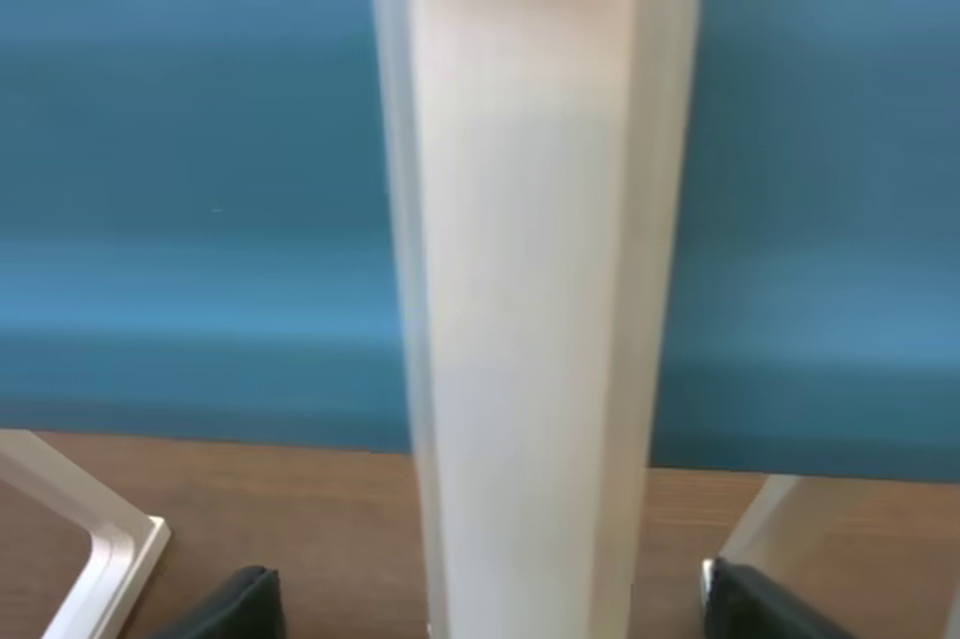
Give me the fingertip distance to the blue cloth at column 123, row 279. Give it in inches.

about 2.8 inches

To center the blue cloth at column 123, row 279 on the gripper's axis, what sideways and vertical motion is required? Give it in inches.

2.2 inches left / 1.5 inches up

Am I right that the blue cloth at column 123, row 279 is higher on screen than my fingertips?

yes

